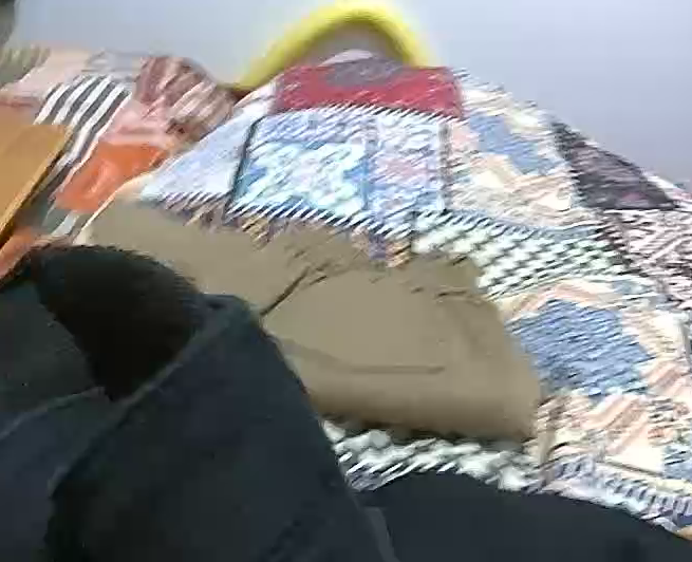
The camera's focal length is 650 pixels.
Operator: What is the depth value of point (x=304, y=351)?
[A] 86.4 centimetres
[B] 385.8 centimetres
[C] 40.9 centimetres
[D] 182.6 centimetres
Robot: [C] 40.9 centimetres
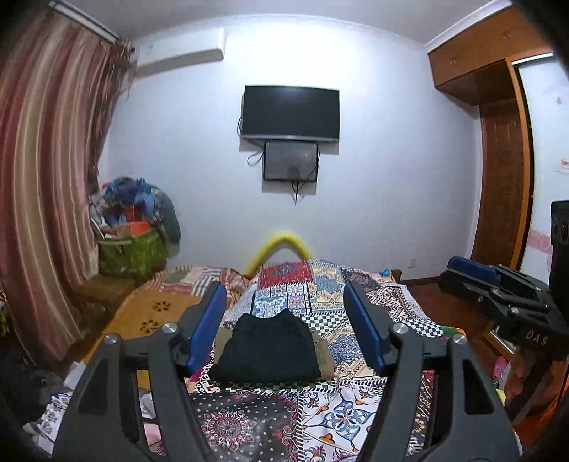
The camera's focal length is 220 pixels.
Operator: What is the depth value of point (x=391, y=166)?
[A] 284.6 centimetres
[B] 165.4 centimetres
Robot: [B] 165.4 centimetres
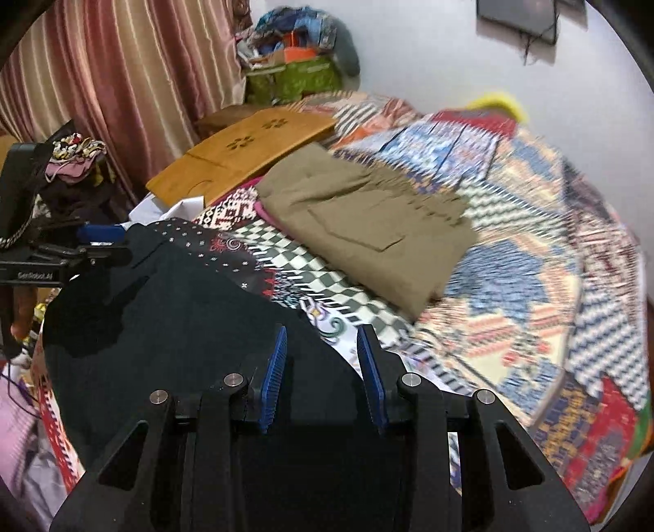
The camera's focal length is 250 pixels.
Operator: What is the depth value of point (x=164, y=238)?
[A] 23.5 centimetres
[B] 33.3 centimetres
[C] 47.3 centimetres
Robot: [A] 23.5 centimetres
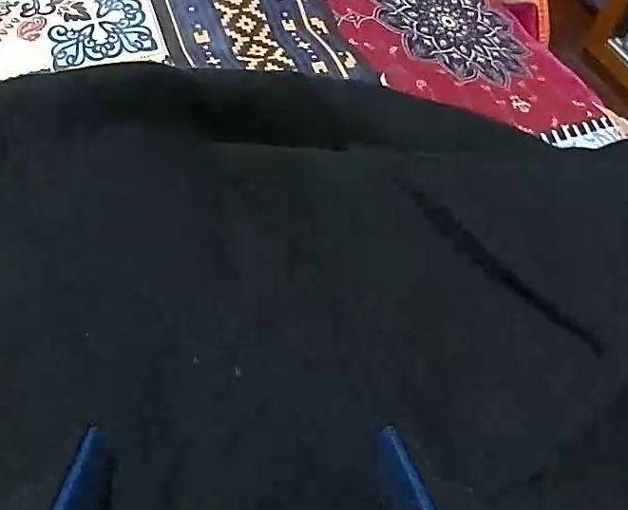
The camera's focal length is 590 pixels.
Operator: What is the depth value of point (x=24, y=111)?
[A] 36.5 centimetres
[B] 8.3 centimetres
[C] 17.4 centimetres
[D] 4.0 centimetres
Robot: [C] 17.4 centimetres
